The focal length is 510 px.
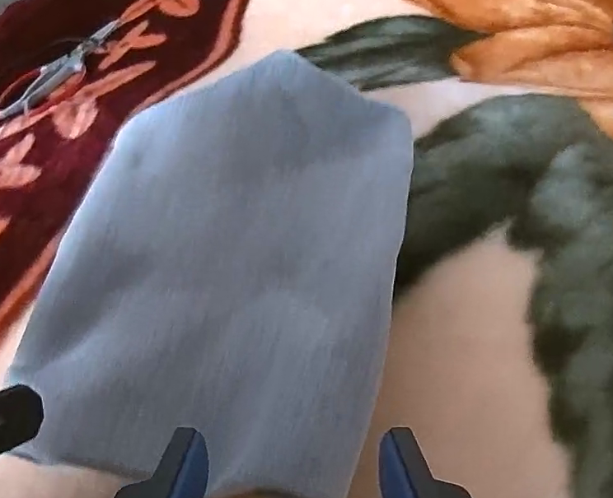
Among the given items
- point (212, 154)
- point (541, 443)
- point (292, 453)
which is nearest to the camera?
point (292, 453)

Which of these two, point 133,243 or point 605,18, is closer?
point 133,243

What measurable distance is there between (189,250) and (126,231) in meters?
0.033

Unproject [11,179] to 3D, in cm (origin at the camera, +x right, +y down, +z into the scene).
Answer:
(-24.5, -6.5, 37.2)

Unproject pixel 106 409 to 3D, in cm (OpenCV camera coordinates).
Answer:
(-7.2, 5.6, 16.5)

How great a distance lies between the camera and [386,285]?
17.6 cm

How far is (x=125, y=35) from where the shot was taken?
551mm

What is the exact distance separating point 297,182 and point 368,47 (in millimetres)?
262

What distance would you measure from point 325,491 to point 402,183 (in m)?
0.135

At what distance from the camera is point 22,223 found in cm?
32.1

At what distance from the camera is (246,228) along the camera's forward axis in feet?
0.724

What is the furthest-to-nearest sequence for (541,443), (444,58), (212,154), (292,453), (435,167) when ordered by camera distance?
(444,58)
(435,167)
(212,154)
(541,443)
(292,453)

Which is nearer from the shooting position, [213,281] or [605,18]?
[213,281]

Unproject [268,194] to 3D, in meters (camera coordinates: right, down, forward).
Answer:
(-0.017, -0.025, 0.230)

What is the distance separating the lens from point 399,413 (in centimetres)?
18.8

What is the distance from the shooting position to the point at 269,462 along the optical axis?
138 millimetres

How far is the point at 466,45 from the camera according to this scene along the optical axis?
424mm

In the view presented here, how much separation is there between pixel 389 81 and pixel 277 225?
8.17 inches

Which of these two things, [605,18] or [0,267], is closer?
[0,267]

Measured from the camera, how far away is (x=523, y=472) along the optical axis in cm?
16.4

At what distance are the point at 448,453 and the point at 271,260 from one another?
0.105m

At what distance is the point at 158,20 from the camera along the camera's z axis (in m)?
0.554

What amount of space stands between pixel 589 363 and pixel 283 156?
0.166m
